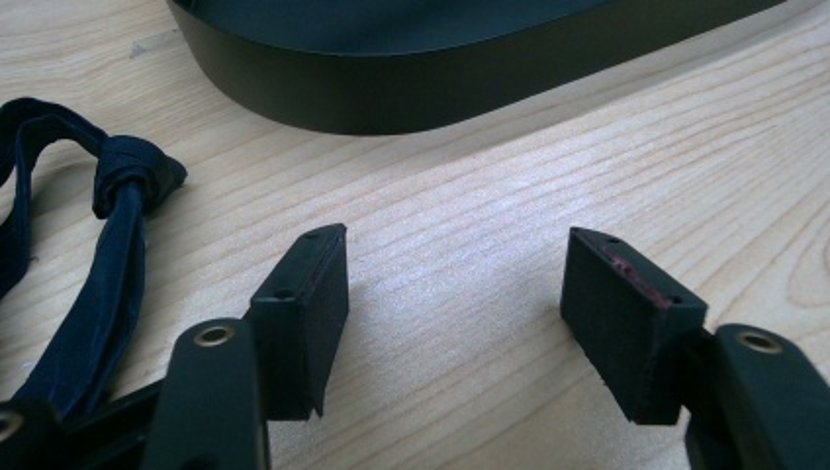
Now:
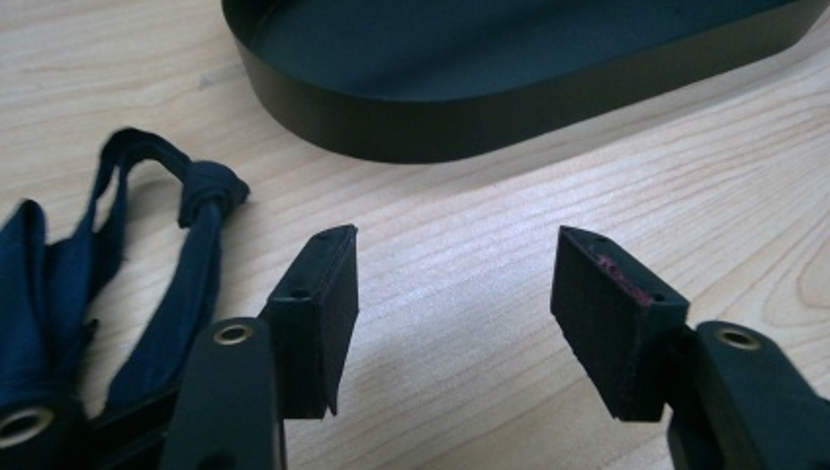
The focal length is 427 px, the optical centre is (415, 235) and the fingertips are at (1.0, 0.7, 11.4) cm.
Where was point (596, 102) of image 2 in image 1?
[588, 59]
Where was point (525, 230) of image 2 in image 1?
[511, 206]
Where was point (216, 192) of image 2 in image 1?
[134, 172]
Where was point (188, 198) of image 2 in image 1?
[102, 181]
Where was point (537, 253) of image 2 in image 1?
[525, 232]
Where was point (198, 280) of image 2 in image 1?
[115, 281]
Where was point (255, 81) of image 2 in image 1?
[193, 45]
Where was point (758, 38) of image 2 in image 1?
out of view
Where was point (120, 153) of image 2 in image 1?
[16, 130]
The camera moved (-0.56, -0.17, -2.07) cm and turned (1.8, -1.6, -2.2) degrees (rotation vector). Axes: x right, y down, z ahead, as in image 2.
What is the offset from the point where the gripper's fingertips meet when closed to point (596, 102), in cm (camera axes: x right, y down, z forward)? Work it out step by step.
In image 1: (588, 59)
Lens distortion: small
Corrected for the turn = (588, 59) rotated by (-1.8, 1.6, 2.2) degrees = (606, 79)
Parallax in y = 79 − 102 = -23 px
Pixels from centre = 79 − 235 = -156 px
Depth = (focal length × move down − pixels from centre × move ahead) ÷ parallax = (427 × (-0.17) − (-156) × (-2.07)) ÷ (-23) = (-72.59 − 322.92) ÷ (-23) = -395.51 ÷ (-23) = 17.2 cm
Right of the camera = (x − centre x) × depth ÷ focal length = (596 − 415) × 17.2 ÷ 427 = 7.3 cm
Down from the camera = (y − centre y) × depth ÷ focal length = (102 − 235) × 17.2 ÷ 427 = -5.4 cm
Offset = (right, down, depth) − fingertips = (7.3, -5.4, 17.2) − (1.0, 0.7, 11.4) = (6.3, -6.1, 5.8) cm
Would closing now pinch that exact spot? no
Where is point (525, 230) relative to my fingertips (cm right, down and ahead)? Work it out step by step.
In image 1: (511, 206)
Lens distortion: small
Corrected for the turn = (511, 206) rotated by (-1.8, 1.6, 2.2) degrees = (524, 223)
Parallax in y = 223 − 230 = -7 px, too small to triangulate
Depth ≈ 14.4 cm
Right of the camera = (x − centre x) × depth ÷ focal length = (525 − 415) × 14.4 ÷ 427 = 3.7 cm
Down from the camera = (y − centre y) × depth ÷ focal length = (230 − 235) × 14.4 ÷ 427 = -0.2 cm
Offset = (right, down, depth) − fingertips = (3.7, -0.2, 14.4) − (1.0, 0.7, 11.4) = (2.7, -0.9, 3.0) cm
Would closing now pinch that exact spot? no
